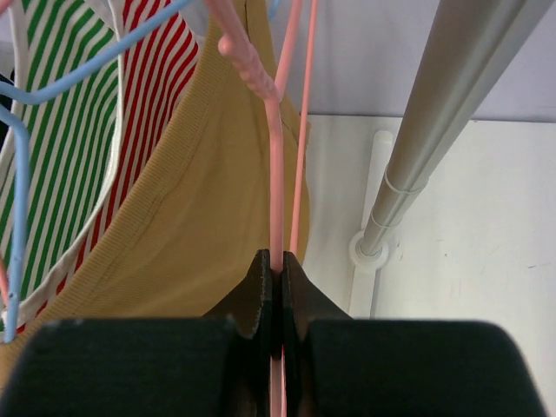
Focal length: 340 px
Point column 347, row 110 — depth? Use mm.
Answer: It's roughly 545 millimetres from the lens.
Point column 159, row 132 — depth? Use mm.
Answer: It's roughly 256 millimetres from the lens.
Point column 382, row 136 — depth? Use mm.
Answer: It's roughly 526 millimetres from the lens.
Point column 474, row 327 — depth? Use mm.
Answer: It's roughly 33 millimetres from the lens.
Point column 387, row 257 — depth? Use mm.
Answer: It's roughly 497 millimetres from the lens.
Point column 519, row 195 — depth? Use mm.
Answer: It's roughly 488 millimetres from the lens.
